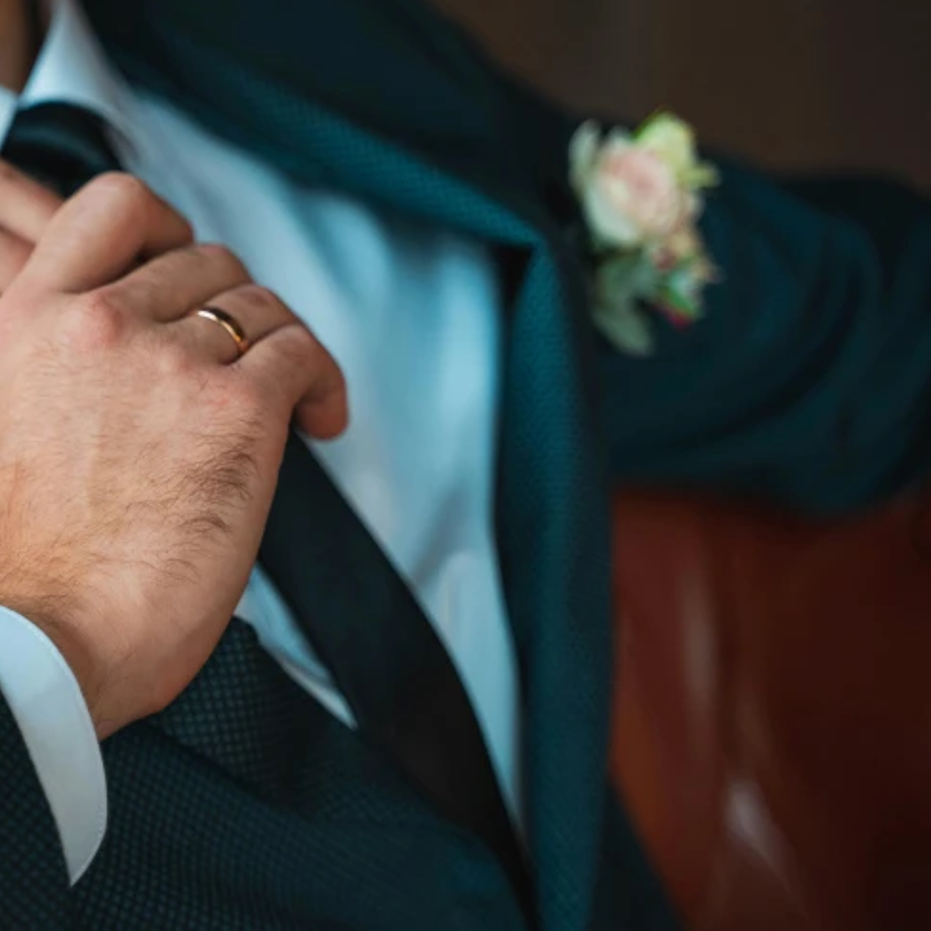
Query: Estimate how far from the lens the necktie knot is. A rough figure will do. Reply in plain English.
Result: Maybe 75 cm.
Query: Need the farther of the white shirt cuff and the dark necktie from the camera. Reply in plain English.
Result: The dark necktie sits farther back.
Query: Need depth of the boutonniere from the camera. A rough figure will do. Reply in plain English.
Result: That's 89 cm.
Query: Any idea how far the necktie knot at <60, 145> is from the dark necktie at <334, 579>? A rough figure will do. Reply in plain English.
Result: Somewhere around 17 cm.
